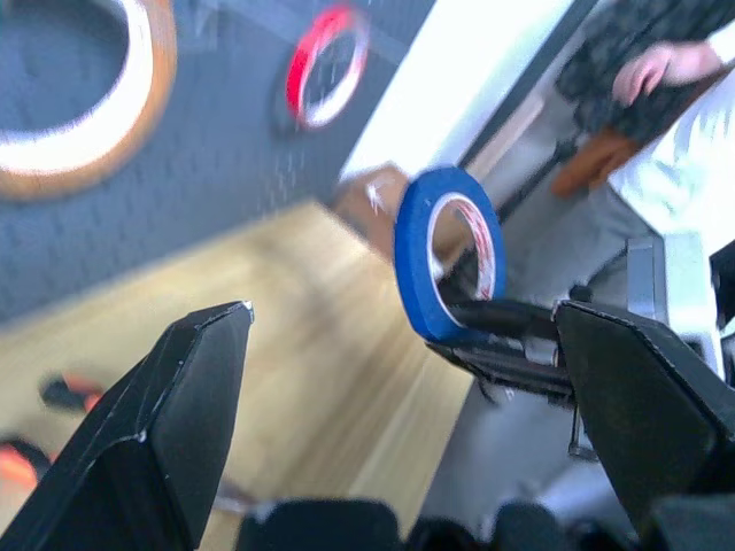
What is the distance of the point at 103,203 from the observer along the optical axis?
0.28m

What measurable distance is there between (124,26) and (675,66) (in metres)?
1.13

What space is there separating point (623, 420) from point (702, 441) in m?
0.02

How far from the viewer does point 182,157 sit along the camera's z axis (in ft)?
1.03

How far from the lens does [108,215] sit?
0.29 metres

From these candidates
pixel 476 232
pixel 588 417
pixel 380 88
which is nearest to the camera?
pixel 588 417

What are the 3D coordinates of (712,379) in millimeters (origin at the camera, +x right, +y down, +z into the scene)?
(53, 16, 69)

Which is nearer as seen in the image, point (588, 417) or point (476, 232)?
point (588, 417)

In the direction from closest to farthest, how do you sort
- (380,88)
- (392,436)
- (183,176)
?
(183,176), (392,436), (380,88)

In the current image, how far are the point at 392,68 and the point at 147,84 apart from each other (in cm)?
34.3

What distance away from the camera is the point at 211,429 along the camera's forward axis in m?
0.08

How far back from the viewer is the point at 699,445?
0.06 m

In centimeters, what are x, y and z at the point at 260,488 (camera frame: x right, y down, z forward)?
(-7.1, 14.2, 30.3)

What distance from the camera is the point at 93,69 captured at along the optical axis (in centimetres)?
20.7

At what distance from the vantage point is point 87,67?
204mm

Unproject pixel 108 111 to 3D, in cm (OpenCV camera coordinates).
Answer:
(-12.5, -8.0, 21.7)

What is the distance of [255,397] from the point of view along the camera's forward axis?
35.1cm

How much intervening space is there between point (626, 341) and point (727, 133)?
116.7 centimetres

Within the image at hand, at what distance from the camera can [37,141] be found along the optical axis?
0.664 feet

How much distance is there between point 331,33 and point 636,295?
26.3cm

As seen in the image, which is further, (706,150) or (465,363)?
(706,150)

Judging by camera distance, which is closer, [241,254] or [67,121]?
[67,121]
